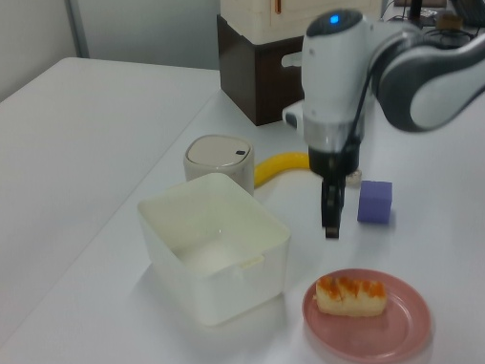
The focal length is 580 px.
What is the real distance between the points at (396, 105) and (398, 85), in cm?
2.4
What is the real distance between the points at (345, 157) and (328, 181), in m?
0.047
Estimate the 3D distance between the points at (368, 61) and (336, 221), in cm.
24.0
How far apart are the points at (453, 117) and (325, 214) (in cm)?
23.6
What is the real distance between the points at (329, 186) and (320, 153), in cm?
5.7
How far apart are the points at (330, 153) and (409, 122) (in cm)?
16.7
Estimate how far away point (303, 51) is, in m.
0.757
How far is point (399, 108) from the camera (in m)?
0.699
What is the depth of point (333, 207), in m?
0.853
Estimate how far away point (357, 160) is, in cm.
85.7
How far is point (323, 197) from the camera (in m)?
0.898
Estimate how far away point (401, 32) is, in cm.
75.0
